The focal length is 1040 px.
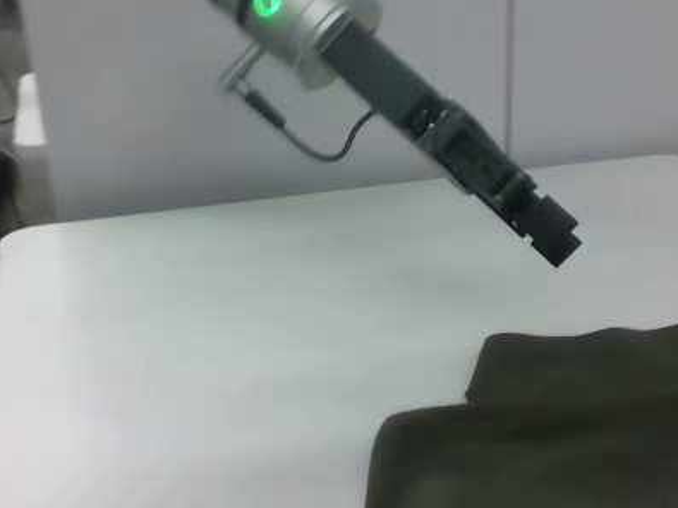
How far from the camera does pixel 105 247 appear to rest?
810 mm

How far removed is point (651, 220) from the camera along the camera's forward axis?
2.650 feet

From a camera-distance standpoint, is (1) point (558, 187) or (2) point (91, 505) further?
(1) point (558, 187)

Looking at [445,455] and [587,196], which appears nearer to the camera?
[445,455]

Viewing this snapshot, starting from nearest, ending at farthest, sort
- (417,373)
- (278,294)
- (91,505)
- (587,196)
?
1. (91,505)
2. (417,373)
3. (278,294)
4. (587,196)

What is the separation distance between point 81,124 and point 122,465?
1.312ft

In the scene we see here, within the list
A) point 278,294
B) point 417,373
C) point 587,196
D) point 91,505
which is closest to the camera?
point 91,505

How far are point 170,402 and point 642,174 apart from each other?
0.495m

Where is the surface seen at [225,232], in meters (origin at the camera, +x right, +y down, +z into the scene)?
(-0.091, -0.017, 0.828)

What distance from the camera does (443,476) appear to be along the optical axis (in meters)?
0.507

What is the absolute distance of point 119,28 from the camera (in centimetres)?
82.9

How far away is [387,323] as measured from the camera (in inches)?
26.50

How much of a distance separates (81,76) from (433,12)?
29.5cm

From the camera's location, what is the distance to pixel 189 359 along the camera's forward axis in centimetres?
64.0

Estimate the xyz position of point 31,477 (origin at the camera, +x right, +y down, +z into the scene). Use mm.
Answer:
(-158, 115, 536)

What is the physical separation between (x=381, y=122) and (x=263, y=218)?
5.54 inches

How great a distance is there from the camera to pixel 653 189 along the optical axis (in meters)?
0.867

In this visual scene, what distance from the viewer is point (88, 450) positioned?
1.827 ft

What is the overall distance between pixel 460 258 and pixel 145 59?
1.008ft

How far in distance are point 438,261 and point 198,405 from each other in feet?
0.782

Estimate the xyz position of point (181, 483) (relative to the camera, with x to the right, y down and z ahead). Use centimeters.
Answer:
(-8.0, 11.6, 52.6)

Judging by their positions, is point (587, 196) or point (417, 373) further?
point (587, 196)

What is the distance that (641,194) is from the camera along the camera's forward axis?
2.820 ft
